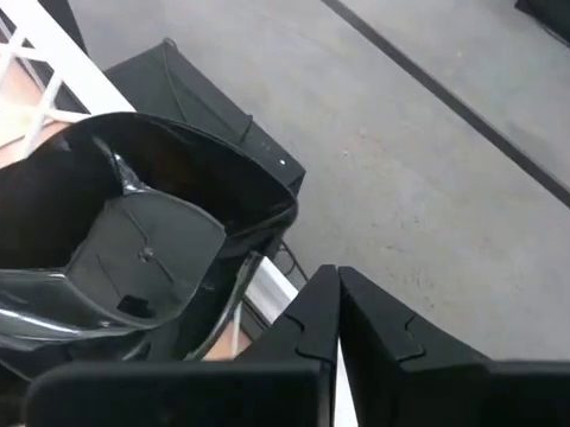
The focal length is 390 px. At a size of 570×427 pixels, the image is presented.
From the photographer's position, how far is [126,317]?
132 millimetres

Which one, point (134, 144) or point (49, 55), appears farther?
point (49, 55)

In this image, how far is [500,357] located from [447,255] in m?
0.35

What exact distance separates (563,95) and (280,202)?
6.686ft

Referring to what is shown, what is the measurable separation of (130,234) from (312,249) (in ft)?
3.56

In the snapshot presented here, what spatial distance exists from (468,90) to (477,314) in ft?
3.09

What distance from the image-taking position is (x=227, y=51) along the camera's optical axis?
150.6cm

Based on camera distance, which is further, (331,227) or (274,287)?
(331,227)

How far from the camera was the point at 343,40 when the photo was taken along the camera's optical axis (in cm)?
162.4

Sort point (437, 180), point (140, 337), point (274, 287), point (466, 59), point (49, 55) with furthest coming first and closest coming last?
point (466, 59) > point (437, 180) > point (49, 55) > point (274, 287) > point (140, 337)

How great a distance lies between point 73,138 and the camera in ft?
0.48

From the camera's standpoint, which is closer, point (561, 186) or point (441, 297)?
point (441, 297)

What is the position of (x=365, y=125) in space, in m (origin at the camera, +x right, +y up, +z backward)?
(0.305, 0.335, -1.455)

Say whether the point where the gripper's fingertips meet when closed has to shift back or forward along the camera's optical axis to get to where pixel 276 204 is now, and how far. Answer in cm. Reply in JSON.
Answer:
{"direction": "forward", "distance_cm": 3.4}

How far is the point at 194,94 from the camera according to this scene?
823mm

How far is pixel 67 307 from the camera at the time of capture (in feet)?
0.43

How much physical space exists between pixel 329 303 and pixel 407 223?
1.29 meters

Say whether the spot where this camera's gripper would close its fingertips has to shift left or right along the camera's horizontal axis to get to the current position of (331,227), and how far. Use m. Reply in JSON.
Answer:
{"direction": "right", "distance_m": 0.140}

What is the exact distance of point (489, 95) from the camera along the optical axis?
1.60 metres

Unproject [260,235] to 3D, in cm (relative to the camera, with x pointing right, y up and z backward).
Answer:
(-0.9, -0.8, -14.4)

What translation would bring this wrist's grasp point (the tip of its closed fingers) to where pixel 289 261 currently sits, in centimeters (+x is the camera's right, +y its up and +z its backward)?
(0.0, -12.7, -106.9)

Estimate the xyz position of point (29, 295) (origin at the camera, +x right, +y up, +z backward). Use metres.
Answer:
(-0.086, -0.028, -0.131)

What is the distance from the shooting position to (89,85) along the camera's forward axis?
0.609 ft

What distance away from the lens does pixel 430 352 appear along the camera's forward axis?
0.195 feet

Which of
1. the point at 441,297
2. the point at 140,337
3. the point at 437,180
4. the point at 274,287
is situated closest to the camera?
the point at 140,337

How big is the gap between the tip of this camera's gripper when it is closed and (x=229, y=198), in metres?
0.06

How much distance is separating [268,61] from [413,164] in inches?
27.15
